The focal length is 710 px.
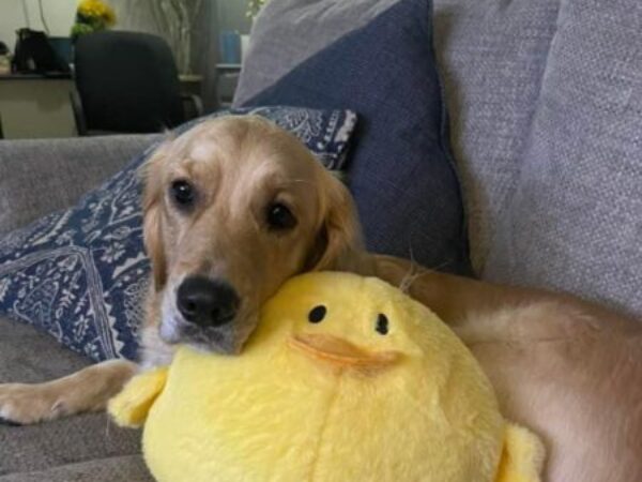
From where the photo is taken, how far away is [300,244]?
3.37 ft

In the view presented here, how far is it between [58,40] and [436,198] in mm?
3785

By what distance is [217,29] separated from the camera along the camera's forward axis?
4.43 metres

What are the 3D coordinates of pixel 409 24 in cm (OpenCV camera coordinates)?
(18, -43, 141)

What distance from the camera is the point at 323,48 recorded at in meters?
1.59

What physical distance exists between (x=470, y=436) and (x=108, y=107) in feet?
10.7

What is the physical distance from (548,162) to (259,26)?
115 cm

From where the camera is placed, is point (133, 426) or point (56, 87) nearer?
point (133, 426)

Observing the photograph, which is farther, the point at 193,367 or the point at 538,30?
the point at 538,30

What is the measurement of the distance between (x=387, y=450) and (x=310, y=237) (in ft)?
1.58

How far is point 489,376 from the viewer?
897mm

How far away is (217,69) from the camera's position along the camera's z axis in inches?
169

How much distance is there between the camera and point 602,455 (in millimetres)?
789

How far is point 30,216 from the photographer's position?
5.37ft

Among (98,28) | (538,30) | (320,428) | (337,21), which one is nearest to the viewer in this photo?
(320,428)

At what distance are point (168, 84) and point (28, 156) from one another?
80.3 inches

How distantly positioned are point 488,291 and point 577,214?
18cm

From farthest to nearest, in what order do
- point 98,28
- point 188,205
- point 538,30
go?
point 98,28, point 538,30, point 188,205

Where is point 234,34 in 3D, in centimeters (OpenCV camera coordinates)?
(-52, -125, 428)

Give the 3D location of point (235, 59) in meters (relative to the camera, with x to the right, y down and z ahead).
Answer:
(-0.52, -1.11, 4.32)

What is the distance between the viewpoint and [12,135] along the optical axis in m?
4.34

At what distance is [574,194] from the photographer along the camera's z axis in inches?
41.7

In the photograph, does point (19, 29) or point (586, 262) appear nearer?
point (586, 262)
